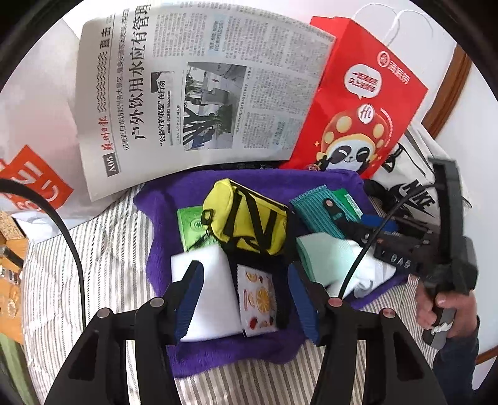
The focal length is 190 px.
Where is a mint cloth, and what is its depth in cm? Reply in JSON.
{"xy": [327, 255], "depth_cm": 20.1}
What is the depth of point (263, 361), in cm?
15.7
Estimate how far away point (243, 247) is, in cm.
18.9
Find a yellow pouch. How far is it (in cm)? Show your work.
Pixel: (245, 214)
Opposite edges: (203, 203), (285, 241)
Size in the image = sqrt((285 - 203)^2 + (241 - 203)^2) = 90 px
True size ≈ 9.9 cm
Distance from the camera = focal length * true size / size in the image = 190 * 9.9 / 90 = 20.9 cm
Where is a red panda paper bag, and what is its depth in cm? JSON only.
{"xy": [357, 105], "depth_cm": 20.8}
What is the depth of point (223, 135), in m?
0.21
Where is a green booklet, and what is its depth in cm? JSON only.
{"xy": [193, 224], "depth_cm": 19.4}
